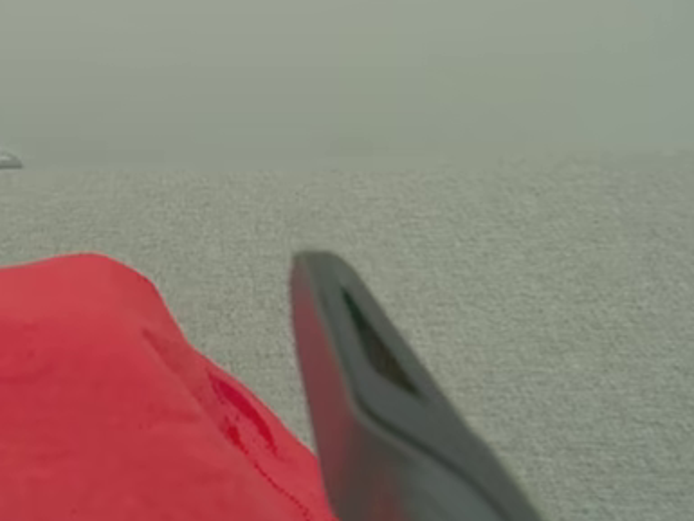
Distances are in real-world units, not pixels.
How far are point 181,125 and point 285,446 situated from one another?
0.56 m

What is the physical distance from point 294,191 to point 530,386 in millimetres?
169

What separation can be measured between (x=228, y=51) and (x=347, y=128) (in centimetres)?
13.0

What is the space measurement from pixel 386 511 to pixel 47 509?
0.15 metres

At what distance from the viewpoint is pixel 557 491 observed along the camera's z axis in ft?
0.96

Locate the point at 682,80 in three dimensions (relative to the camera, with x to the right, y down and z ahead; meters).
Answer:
(0.275, -0.155, 0.859)

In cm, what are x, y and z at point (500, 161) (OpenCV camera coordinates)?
(7.6, -5.2, 50.4)

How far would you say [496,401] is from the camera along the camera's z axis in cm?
32.4

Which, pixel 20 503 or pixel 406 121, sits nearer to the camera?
pixel 20 503

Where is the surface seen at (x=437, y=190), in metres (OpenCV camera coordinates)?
(0.042, -0.035, 0.471)

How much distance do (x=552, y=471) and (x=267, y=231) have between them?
168mm

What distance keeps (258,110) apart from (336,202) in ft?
1.25

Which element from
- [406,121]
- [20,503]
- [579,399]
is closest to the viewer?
[20,503]

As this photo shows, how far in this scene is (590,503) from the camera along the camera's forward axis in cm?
28.9

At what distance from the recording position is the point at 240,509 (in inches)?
9.00

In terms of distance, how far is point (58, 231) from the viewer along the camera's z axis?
40.3 cm

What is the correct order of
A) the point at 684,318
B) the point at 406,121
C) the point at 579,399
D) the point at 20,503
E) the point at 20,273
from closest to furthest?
the point at 20,503 → the point at 20,273 → the point at 579,399 → the point at 684,318 → the point at 406,121

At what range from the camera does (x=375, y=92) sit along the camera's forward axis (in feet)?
2.69

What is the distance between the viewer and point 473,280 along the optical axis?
38.9cm

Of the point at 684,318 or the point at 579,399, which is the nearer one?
the point at 579,399

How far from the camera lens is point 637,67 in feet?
2.78

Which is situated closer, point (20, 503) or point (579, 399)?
point (20, 503)

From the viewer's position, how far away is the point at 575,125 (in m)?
0.86
